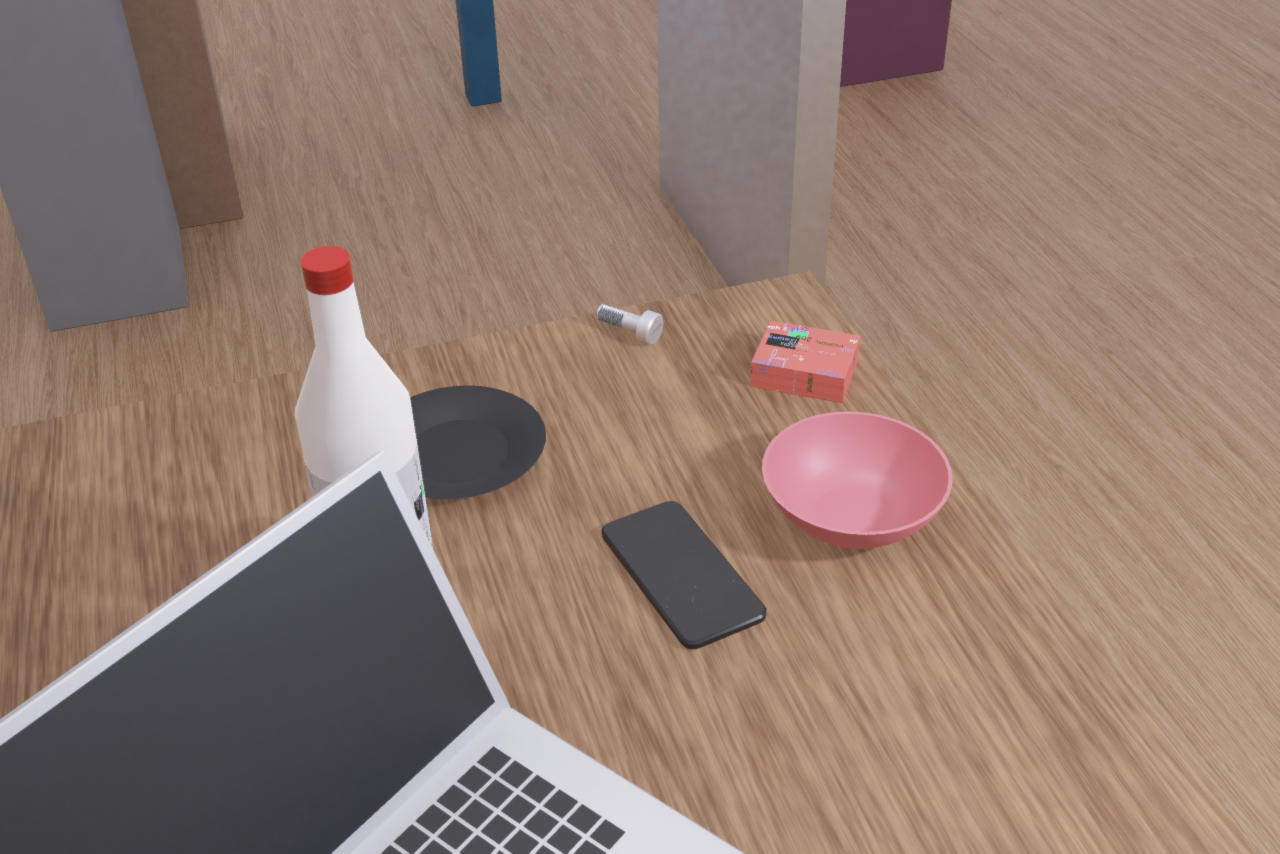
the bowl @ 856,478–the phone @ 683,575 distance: 0.181 metres
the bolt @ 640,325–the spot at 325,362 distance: 0.443 metres
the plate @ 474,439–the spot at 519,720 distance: 0.315 metres
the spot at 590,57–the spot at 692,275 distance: 1.033 metres
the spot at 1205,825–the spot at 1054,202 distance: 2.222 metres
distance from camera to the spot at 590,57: 3.532 metres
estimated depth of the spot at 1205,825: 0.892 metres
